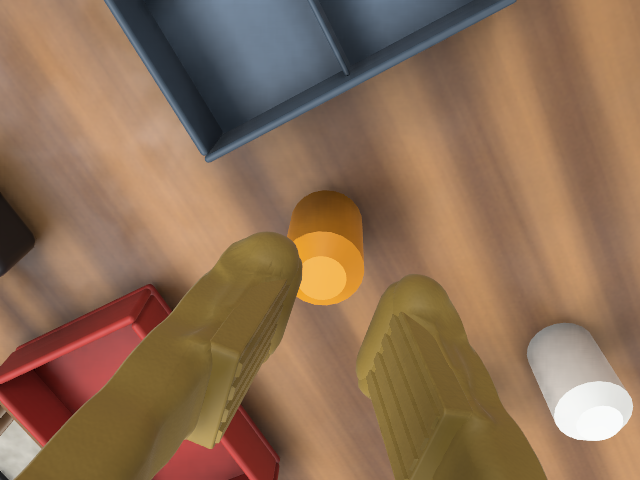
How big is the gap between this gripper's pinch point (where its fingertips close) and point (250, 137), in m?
0.10

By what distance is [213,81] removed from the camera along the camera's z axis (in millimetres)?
235

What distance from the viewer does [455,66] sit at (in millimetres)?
233

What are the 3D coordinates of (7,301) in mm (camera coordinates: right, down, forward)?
(-153, 30, 290)

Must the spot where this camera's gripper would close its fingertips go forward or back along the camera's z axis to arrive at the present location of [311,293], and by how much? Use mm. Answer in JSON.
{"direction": "forward", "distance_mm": 88}

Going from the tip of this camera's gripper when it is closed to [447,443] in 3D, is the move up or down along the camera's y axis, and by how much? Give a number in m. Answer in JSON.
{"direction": "down", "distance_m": 0.019}

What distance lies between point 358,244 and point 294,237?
0.081 ft

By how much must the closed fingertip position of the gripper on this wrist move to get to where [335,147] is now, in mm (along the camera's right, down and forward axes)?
(4, -55, 114)

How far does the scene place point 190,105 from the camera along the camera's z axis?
0.22 meters

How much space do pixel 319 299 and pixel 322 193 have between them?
52 mm

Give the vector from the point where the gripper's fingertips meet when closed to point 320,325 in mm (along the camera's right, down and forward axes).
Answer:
(-2, 26, 153)

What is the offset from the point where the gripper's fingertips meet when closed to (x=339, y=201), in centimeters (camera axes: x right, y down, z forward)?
(0.6, -3.2, 11.4)

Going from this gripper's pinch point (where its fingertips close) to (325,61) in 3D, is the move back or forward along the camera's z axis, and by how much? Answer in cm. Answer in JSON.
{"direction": "forward", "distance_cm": 9.5}

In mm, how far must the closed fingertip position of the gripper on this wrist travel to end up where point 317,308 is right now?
150

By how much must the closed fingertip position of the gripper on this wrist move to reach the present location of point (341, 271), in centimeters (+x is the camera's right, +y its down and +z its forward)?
(0.5, -0.4, 8.3)

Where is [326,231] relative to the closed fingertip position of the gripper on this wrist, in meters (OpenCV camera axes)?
(0.000, -0.019, 0.084)

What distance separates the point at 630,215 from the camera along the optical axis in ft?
0.84

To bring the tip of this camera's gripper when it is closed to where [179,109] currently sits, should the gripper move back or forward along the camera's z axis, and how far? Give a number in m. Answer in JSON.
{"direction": "forward", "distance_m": 0.075}

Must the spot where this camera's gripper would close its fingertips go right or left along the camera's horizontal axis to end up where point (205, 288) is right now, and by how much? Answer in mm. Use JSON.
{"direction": "left", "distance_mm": 24}
